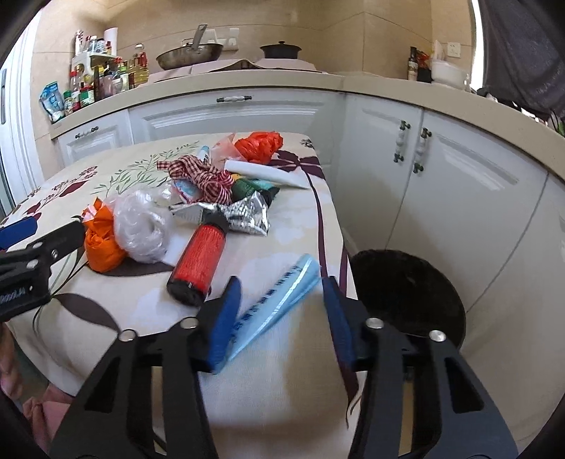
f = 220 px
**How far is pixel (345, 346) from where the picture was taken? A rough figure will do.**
72 millimetres from the camera.

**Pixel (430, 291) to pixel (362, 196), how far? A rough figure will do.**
461 millimetres

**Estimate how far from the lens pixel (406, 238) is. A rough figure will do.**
Somewhere near 553 millimetres.

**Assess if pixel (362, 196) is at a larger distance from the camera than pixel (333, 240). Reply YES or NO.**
YES.

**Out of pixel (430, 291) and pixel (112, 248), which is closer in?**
It looks like pixel (112, 248) is nearer.

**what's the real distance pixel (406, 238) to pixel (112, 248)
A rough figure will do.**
~642 millimetres

